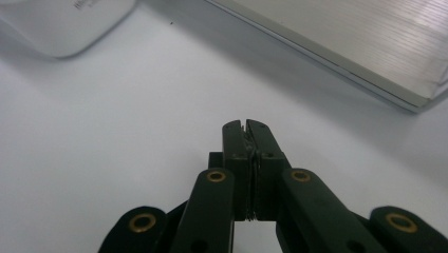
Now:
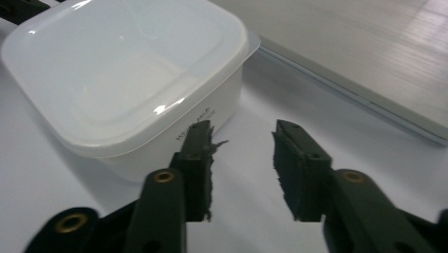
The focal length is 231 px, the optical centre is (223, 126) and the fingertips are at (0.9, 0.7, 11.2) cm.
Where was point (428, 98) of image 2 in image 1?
[404, 68]
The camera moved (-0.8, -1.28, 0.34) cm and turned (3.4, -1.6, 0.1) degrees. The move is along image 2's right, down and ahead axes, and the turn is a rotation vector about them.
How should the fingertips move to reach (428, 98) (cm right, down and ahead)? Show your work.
Same point in image 1: (404, 68)
Lens distortion: small
With the camera's turn undone = (404, 68) rotated by (-3.4, 1.6, -0.1) degrees = (412, 81)
Shift in y = 81 - 98 = -17 px
Pixels from centre = 81 - 126 = -45 px
Depth = (focal length * move down - pixels from centre * move ahead) / shift = (231 * (-1.28) - (-45) * 0.34) / (-17) = (-295.68 - (-15.3)) / (-17) = -280.38 / (-17) = 16.5 cm
Right of the camera: about 14.8 cm
Down from the camera: about -2.0 cm
Offset = (right, down, depth) - fingertips = (14.8, -2.0, 16.5) - (0.9, 0.7, 11.2) = (13.9, -2.7, 5.3) cm
Would closing now pinch that exact spot? no
